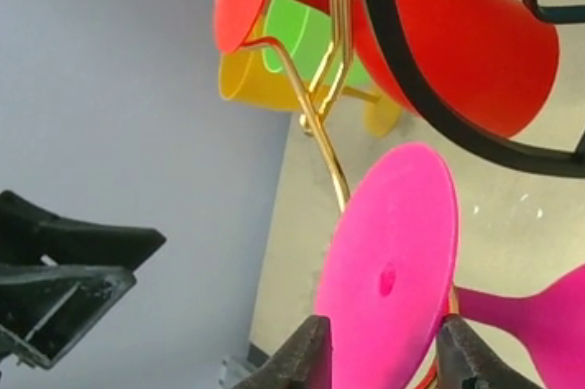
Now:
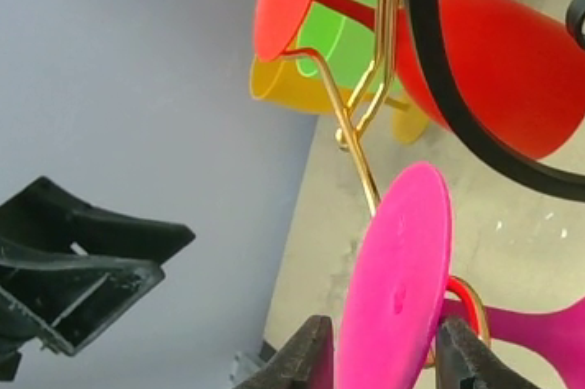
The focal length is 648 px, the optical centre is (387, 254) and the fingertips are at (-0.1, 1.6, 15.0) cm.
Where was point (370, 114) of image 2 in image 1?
[332, 96]
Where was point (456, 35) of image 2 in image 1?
[415, 16]
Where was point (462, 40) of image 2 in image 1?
[422, 21]
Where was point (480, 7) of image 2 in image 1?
out of view
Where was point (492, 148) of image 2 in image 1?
[459, 127]
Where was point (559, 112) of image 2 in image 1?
[524, 89]
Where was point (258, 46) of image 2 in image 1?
[219, 40]
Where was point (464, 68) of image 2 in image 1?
[425, 49]
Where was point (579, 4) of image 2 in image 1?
out of view
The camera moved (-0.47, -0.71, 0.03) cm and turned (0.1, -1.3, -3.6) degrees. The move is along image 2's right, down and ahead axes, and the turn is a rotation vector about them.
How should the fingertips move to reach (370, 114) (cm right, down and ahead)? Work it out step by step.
In image 1: (332, 96)
Lens distortion: small
Without the rotation = (332, 96) rotated by (-0.1, 1.3, 3.6) degrees = (357, 95)
Shift in y = 95 - 114 = -19 px
Pixels from centre = 95 - 254 = -159 px
Depth = (focal length * move down - pixels from centre * move ahead) / shift = (648 * (-0.71) - (-159) * 0.03) / (-19) = (-460.08 - (-4.77)) / (-19) = -455.31 / (-19) = 24.0 cm
Right of the camera = (x - centre x) * depth / focal length = (370 - 387) * 24.0 / 648 = -0.6 cm
Down from the camera = (y - centre y) * depth / focal length = (114 - 254) * 24.0 / 648 = -5.2 cm
Offset = (right, down, depth) - fingertips = (-0.6, -5.2, 24.0) - (-0.1, 1.6, 15.0) = (-0.5, -6.8, 9.0) cm
Between the fingers? no
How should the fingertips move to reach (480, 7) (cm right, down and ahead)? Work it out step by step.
In image 1: out of view, so can't triangulate
Depth ~ 32.2 cm
Right of the camera = (x - centre x) * depth / focal length = (480 - 387) * 32.2 / 648 = 4.6 cm
Down from the camera = (y - centre y) * depth / focal length = (7 - 254) * 32.2 / 648 = -12.3 cm
Offset = (right, down, depth) - fingertips = (4.6, -12.3, 32.2) - (-0.1, 1.6, 15.0) = (4.7, -13.9, 17.2) cm
Between the fingers? no
